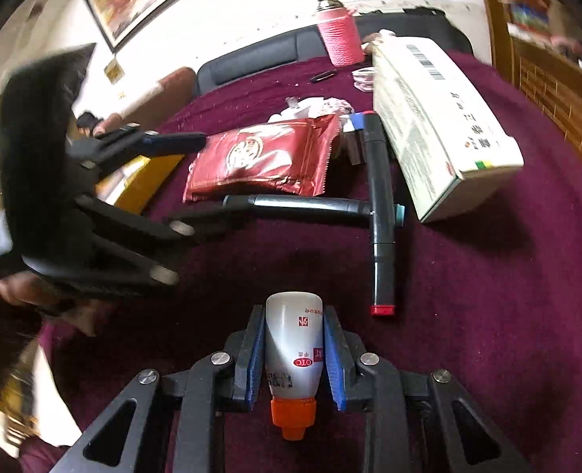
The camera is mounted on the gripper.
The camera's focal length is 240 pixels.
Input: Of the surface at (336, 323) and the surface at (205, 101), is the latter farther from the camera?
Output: Yes
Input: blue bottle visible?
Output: No
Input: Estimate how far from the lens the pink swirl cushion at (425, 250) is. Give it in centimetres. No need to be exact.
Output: No pink swirl cushion in view, so I can't say.
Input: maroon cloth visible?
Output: Yes
